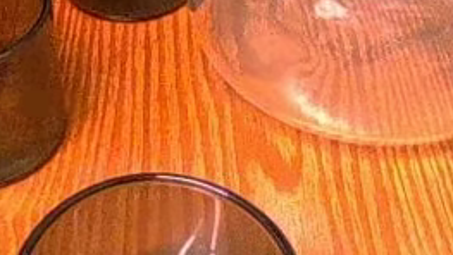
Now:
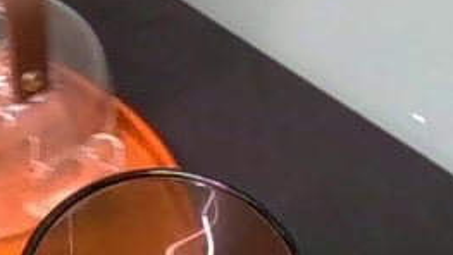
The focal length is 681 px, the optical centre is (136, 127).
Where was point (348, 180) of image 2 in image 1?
out of view
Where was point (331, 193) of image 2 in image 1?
out of view
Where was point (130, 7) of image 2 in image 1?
out of view
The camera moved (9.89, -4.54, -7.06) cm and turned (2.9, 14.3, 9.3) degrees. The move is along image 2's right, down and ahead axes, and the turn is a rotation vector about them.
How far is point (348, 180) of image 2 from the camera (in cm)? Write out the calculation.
In image 1: out of view, so can't triangulate
Depth ≈ 37.9 cm
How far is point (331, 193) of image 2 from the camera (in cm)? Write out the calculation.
In image 1: out of view, so can't triangulate
Depth ≈ 37.2 cm
